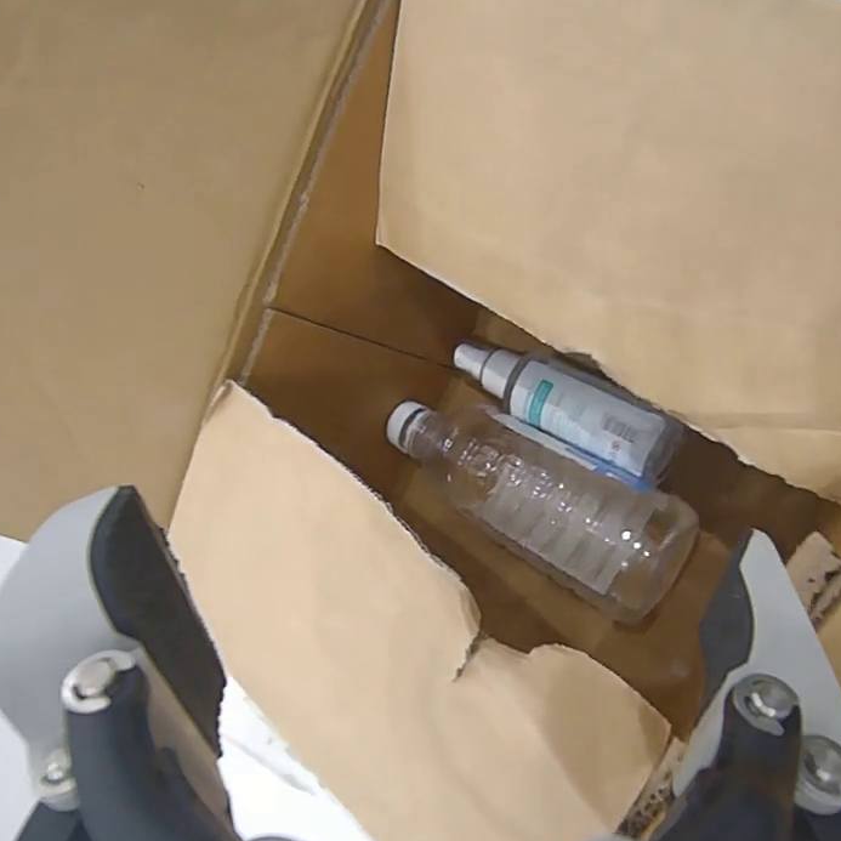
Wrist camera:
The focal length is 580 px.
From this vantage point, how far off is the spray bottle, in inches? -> Around 11.8 in.
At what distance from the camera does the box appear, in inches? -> Around 7.1 in.
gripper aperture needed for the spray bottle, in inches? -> Around 1.6 in.
